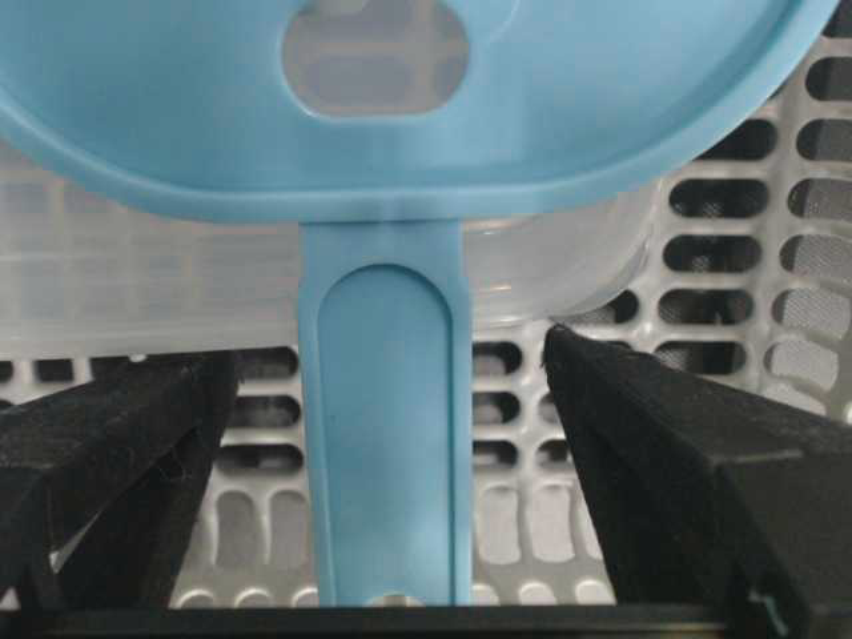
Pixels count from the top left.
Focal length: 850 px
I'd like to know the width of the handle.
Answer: 2.6 cm.
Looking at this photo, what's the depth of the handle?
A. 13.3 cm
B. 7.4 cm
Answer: A
